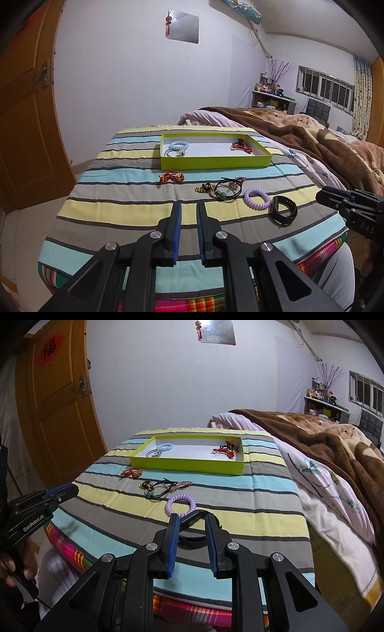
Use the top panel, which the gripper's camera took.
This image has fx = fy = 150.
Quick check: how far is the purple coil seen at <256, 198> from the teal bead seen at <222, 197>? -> 72 mm
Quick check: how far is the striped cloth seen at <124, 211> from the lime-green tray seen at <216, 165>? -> 214 mm
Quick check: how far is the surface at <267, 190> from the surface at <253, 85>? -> 2568 mm
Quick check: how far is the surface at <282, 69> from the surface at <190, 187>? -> 2985 mm
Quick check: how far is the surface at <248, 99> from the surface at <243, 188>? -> 2472 mm
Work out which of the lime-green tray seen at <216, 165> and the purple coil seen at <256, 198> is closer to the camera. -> the purple coil
